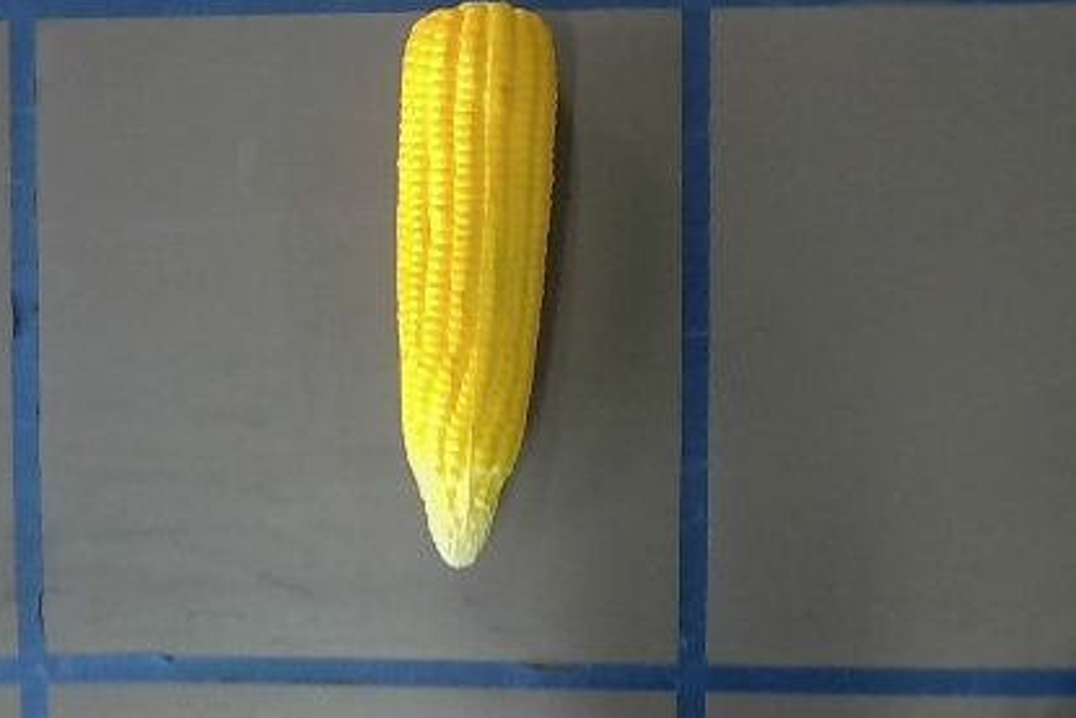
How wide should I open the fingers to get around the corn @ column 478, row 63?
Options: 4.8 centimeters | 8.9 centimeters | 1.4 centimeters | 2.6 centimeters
4.8 centimeters
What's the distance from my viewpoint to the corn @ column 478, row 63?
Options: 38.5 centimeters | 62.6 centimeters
38.5 centimeters
